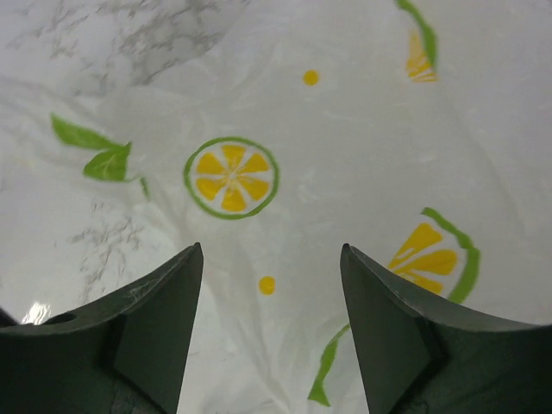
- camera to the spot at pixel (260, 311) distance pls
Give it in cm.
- The camera is 25.4 centimetres from the spot at pixel (260, 311).
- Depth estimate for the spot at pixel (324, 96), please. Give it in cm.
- The camera is 27.2 centimetres from the spot at pixel (324, 96).
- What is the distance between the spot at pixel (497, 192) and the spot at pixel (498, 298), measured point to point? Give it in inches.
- Around 3.1 inches.
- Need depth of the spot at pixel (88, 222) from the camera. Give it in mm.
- The depth is 303 millimetres.
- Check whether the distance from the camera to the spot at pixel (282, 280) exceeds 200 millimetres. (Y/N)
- Y
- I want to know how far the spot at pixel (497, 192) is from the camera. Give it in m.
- It's roughly 0.247 metres from the lens.
